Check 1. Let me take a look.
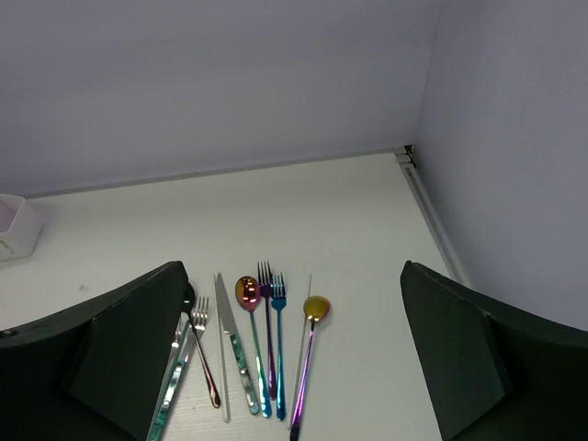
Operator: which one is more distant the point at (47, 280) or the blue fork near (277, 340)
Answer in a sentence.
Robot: The point at (47, 280) is farther.
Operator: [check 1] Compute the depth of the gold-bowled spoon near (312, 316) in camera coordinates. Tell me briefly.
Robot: Approximately 531 millimetres.
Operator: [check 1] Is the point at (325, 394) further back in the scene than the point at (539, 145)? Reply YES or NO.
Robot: YES.
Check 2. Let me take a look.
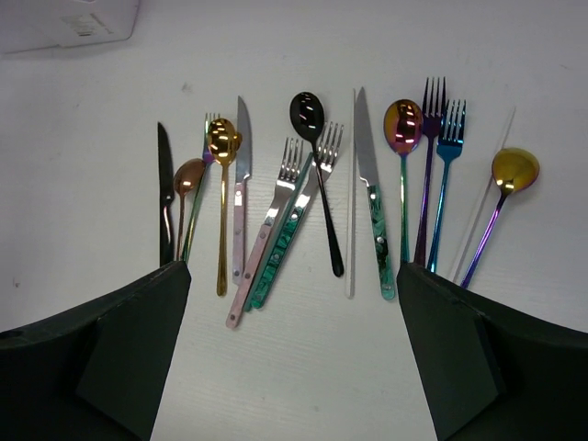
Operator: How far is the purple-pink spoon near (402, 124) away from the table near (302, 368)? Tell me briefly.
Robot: approx 260 millimetres
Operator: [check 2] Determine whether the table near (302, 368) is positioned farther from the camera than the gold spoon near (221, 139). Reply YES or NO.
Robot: NO.
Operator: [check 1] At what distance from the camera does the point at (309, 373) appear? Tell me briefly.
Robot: Depth: 493 millimetres.
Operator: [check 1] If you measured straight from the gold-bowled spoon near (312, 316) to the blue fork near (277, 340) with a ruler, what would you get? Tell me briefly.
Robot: 61 millimetres
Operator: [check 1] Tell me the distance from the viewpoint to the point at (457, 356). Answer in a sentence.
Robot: I'd estimate 96 millimetres.
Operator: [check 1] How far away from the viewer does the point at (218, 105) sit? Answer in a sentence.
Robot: I'd say 705 millimetres.
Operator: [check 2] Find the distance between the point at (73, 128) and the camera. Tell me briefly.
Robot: Maybe 536 millimetres.
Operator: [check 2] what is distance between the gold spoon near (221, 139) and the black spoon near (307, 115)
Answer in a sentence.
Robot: I'd say 104 millimetres.
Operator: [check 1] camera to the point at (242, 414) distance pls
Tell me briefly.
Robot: Estimated at 466 millimetres.
